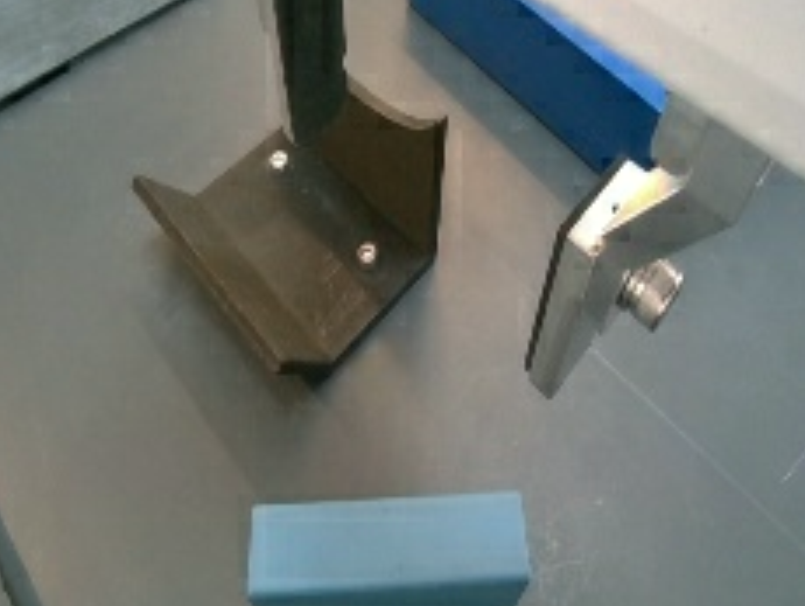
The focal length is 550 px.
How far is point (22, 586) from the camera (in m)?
0.227
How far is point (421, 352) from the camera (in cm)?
27.8
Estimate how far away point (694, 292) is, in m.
0.296
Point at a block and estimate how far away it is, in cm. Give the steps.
Position in the image: (460, 555)
Endpoints: (248, 567), (528, 552)
Apparent span = √((528 − 248)² + (567 − 552)²) = 280 px
Physical span ≈ 9.9 cm
Distance = focal length × physical span / apparent span = 550 × 9.9 / 280 = 19.4 cm
